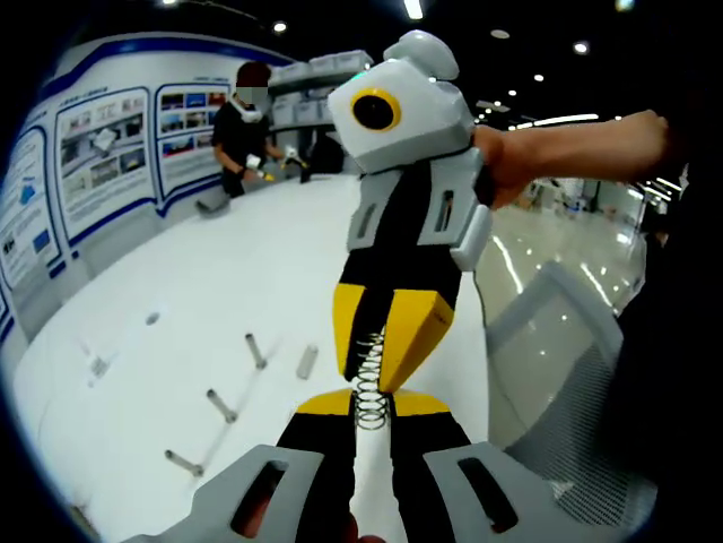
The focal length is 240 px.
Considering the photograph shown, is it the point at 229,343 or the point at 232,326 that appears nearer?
the point at 229,343

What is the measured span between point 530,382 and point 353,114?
13.85 inches

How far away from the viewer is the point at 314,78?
70.44 inches

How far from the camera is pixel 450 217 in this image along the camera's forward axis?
10.4 centimetres

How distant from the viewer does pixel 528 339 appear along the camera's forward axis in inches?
11.07

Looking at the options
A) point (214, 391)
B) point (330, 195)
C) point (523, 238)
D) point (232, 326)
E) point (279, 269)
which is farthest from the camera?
point (523, 238)

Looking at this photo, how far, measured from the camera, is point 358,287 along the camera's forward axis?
11.9cm

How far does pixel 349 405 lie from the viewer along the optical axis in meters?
0.087

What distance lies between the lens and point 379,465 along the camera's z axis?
18.9cm

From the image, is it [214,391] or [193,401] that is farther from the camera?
[193,401]

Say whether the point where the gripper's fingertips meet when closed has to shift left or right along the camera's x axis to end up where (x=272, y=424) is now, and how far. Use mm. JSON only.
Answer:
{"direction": "left", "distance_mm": 109}

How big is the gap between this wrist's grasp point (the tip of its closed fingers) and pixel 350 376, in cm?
1.6

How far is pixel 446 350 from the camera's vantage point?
325mm

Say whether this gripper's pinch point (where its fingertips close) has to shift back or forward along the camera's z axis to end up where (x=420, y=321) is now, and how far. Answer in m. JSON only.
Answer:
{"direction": "back", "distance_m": 0.023}

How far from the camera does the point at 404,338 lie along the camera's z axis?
3.72 inches

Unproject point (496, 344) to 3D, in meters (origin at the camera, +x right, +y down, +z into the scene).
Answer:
(0.208, 0.106, 0.331)

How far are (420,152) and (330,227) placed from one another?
62.2 centimetres

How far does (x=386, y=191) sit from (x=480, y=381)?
0.274m

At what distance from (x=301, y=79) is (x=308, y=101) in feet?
0.932

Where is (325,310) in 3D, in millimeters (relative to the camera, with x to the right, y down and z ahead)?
(-67, 56, 398)

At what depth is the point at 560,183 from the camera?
3.943 metres

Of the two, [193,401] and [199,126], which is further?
[199,126]

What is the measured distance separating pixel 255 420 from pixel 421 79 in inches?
13.20

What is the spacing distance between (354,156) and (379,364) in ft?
0.405

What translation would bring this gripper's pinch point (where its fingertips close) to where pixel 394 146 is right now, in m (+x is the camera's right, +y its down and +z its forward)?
(0.013, -0.133, 0.006)

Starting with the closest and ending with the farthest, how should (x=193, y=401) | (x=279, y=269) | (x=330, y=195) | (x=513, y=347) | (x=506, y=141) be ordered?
(x=506, y=141) → (x=193, y=401) → (x=513, y=347) → (x=279, y=269) → (x=330, y=195)

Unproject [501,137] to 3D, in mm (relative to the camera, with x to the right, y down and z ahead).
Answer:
(97, -100, 130)
